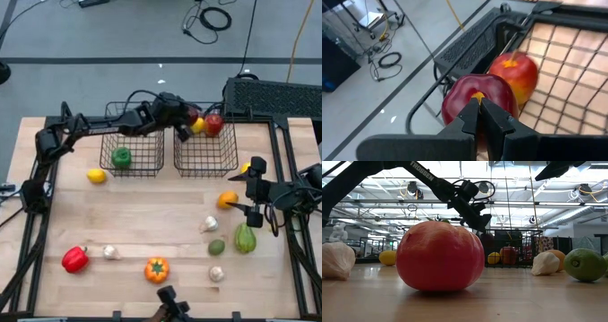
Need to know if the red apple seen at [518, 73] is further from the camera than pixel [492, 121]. yes
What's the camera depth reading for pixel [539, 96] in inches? 9.9 inches
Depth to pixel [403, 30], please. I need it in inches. 88.3 inches
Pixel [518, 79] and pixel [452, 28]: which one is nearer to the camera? pixel [518, 79]
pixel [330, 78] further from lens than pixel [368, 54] no
